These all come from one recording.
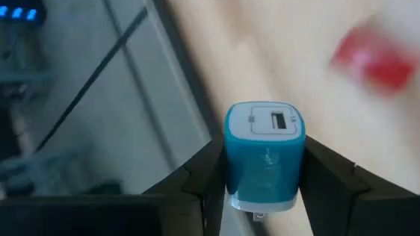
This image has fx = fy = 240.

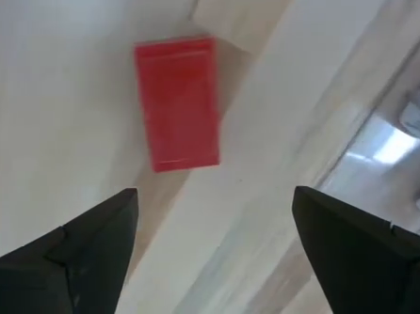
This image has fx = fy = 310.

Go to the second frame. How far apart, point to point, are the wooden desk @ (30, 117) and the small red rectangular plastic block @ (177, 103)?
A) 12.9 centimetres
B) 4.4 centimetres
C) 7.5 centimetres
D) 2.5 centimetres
C
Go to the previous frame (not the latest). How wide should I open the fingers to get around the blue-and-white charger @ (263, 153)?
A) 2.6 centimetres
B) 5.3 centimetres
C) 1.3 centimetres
A
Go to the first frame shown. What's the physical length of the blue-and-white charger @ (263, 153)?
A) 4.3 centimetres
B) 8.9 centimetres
A
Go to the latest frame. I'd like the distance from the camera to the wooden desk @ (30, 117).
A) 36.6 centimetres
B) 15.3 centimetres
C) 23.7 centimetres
B
